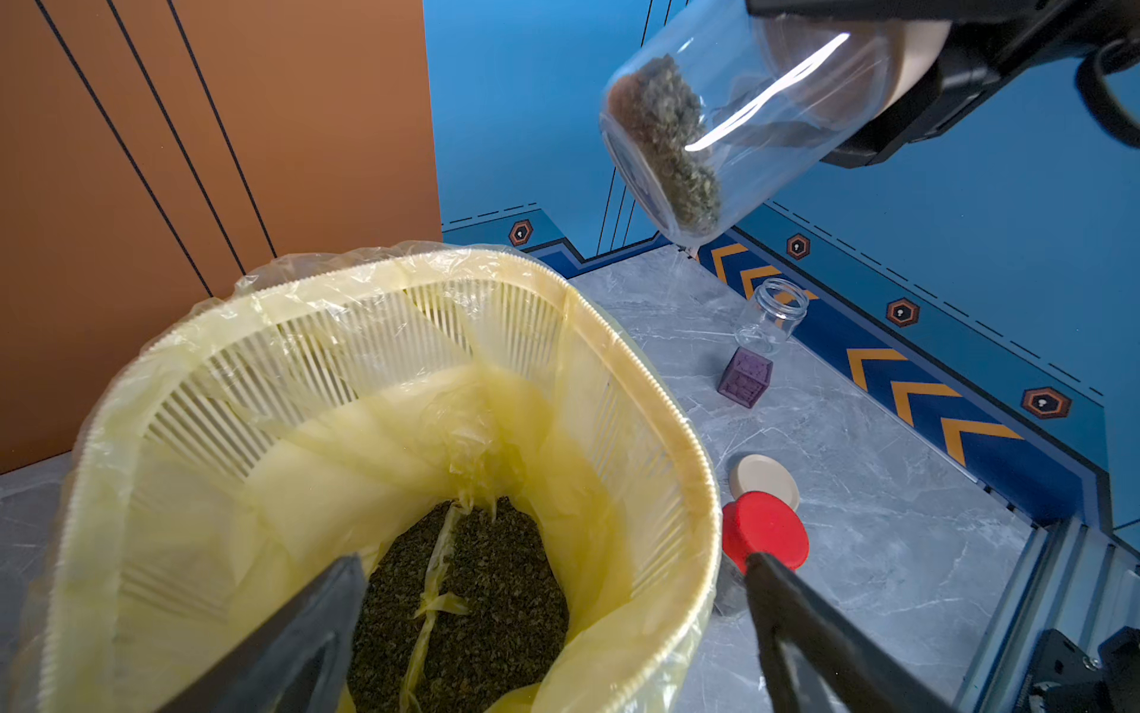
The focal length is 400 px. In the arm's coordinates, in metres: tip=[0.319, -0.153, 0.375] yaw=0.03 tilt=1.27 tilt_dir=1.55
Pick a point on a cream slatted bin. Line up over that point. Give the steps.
Cream slatted bin: pixel (382, 387)
Where the gripper would land: below the image
Gap right in the image ≈ -0.108 m
Gap up in the image ≈ 0.154 m
Image right, in the arm's axes = (cos(yaw), sin(yaw)) = (cos(0.03), sin(0.03)) = (1.000, 0.030)
Image up, in the arm's axes = (-sin(yaw), cos(yaw)) = (-0.030, 1.000)
Move = gap right · image right + gap up · image up = -0.108 · (1.000, 0.030) + 0.154 · (-0.030, 1.000) = (-0.113, 0.151) m
New position = tip + move = (0.319, -0.153) + (-0.113, 0.151) = (0.206, -0.002) m
Distance to move = √((-0.113)² + 0.151²) = 0.189 m
Lined up before the move (within 0.02 m)? 0.189 ≥ 0.02, so no
